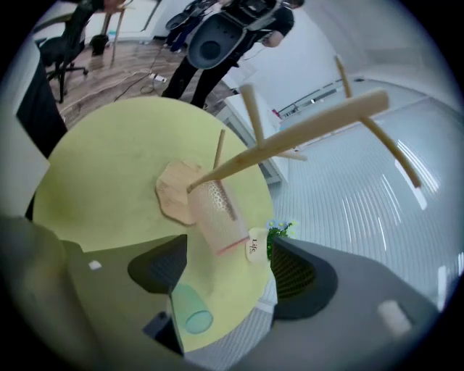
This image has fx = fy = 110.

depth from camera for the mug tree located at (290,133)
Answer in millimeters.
roughly 89mm
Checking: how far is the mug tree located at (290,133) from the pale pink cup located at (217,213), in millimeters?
roughly 131mm
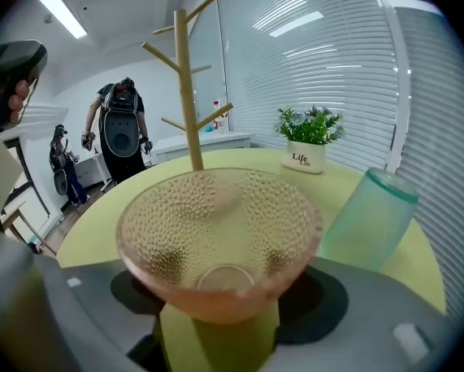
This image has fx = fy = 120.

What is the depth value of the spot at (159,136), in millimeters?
roughly 2438mm
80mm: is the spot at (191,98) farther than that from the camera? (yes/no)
yes
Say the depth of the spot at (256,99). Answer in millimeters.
roughly 684mm
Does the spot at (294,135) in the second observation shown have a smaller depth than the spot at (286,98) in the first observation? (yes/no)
yes
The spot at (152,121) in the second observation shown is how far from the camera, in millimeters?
roughly 2216mm
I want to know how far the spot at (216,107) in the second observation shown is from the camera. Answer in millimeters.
roughly 751mm
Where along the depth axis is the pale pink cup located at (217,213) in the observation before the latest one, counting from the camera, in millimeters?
roughly 151mm
